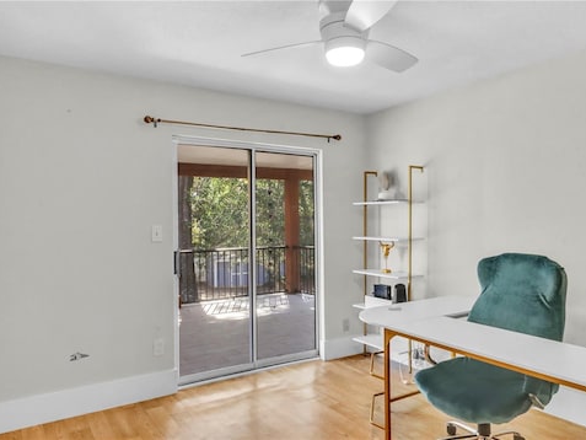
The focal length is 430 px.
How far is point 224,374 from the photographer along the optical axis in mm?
3795

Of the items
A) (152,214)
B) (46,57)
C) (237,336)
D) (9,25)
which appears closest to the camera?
(9,25)

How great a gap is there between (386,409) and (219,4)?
2373mm

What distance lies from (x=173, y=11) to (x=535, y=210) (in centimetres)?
267

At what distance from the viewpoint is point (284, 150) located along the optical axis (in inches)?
164

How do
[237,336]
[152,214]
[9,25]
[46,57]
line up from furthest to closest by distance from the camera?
[237,336]
[152,214]
[46,57]
[9,25]

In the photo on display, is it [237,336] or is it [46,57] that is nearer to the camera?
[46,57]

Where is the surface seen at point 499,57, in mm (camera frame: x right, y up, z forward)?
(1381, 1090, 2918)

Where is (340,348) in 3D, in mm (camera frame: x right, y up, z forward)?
(477, -1280, 4336)

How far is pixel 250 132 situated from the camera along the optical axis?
3855 millimetres

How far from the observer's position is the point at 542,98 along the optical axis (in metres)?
3.05

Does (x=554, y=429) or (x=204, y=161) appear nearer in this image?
(x=554, y=429)

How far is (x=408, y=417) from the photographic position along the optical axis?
3016 mm

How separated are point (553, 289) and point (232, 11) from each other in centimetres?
218

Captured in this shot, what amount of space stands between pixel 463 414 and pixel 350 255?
2.47m

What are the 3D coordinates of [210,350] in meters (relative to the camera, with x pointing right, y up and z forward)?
(-0.74, -1.17, 3.90)

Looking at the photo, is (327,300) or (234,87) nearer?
(234,87)

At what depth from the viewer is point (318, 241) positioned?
434cm

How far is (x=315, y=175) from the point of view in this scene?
437 cm

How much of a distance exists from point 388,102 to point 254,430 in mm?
2979

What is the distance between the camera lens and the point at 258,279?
4068mm

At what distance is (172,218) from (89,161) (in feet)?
2.42

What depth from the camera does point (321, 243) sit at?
430 cm
